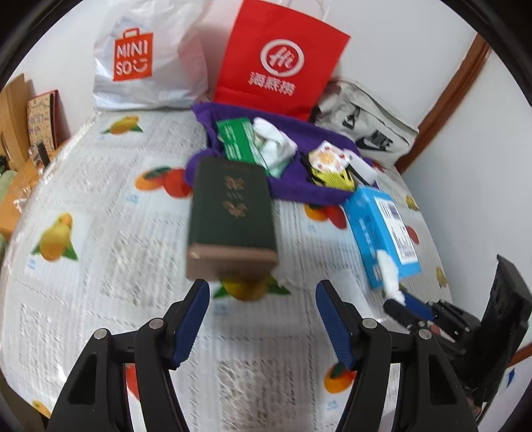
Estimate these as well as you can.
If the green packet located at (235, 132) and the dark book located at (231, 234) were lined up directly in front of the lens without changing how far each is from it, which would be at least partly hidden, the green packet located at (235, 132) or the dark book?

The green packet.

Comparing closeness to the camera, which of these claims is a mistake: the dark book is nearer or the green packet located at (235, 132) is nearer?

The green packet is nearer.

